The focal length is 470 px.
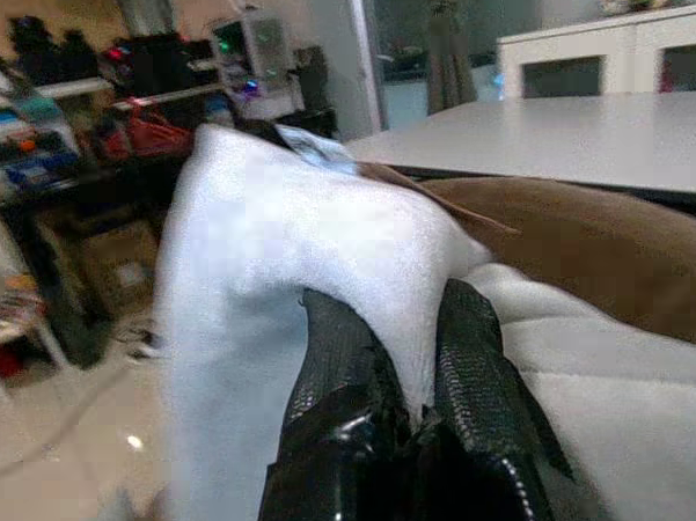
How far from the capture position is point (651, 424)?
0.071m

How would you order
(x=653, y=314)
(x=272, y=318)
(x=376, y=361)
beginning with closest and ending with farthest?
(x=376, y=361) → (x=272, y=318) → (x=653, y=314)

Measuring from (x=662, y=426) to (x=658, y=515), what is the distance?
1.3 cm

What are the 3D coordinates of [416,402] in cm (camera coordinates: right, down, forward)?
(0.9, 1.9, 6.3)

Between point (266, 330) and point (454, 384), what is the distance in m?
0.053

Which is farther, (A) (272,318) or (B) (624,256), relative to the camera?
(B) (624,256)

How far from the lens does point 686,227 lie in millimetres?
509

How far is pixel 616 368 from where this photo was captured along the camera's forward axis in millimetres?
83

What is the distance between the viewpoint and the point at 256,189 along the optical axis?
0.109 meters

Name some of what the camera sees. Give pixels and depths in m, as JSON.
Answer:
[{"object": "pillow", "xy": [276, 246], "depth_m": 0.092}]

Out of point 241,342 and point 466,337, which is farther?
point 241,342

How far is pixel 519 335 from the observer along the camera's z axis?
0.103 m

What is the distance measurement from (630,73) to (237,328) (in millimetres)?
1275

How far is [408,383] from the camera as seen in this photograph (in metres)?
0.064

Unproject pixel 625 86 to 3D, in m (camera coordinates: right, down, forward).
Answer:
(0.662, -0.415, 1.094)

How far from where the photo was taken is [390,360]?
0.065 meters

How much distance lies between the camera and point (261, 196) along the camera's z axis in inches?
4.15
